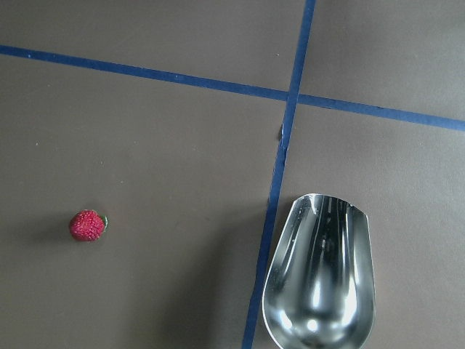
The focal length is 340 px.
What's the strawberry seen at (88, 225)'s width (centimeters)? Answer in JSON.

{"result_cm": 3.5}

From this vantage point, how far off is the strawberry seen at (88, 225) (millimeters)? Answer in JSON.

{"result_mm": 325}

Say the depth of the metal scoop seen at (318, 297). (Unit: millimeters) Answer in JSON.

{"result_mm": 308}

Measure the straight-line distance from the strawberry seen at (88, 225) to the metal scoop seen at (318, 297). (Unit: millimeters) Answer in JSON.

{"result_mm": 228}

